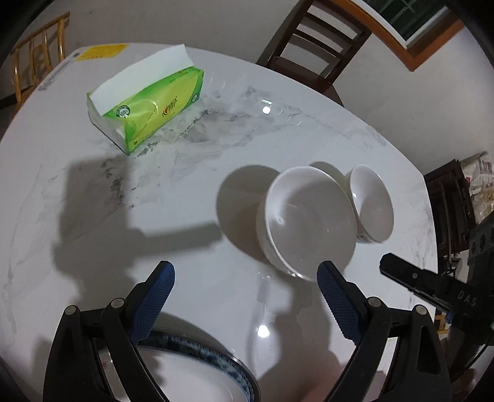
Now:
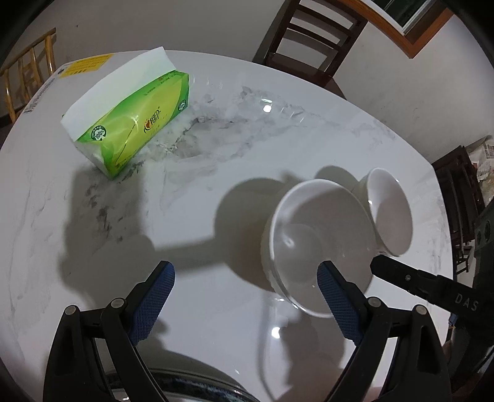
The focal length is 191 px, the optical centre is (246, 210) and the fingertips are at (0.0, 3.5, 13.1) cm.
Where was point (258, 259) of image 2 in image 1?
[254, 234]
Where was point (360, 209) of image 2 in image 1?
[344, 196]
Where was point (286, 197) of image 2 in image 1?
[277, 178]
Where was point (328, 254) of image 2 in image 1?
[315, 234]
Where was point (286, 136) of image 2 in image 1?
[284, 133]
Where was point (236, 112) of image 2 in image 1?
[240, 108]
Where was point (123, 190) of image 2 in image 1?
[138, 165]
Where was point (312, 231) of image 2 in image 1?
[301, 212]
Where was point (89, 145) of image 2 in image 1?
[113, 121]
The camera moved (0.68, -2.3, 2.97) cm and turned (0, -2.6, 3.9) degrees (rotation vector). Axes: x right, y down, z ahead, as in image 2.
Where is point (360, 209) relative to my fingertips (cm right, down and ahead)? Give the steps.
In image 1: (344, 196)
Lens distortion: too large to triangulate
Estimated depth ≈ 16.3 cm
Right of the camera ≈ 11.2 cm
Down from the camera ≈ -0.1 cm
Offset = (right, down, depth) - fingertips = (11.2, -0.1, 16.3) - (0.0, 3.5, 13.1) = (11.2, -3.6, 3.2) cm
Would closing now pinch that exact spot? no
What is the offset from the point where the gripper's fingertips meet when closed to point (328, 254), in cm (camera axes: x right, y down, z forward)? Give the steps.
In image 1: (315, 234)
Lens distortion: too large to triangulate
Estimated depth ≈ 19.2 cm
Right of the camera ≈ 9.1 cm
Down from the camera ≈ 4.9 cm
Offset = (right, down, depth) - fingertips = (9.1, 4.9, 19.2) - (0.0, 3.5, 13.1) = (9.1, 1.4, 6.1) cm
Would closing now pinch that exact spot? no
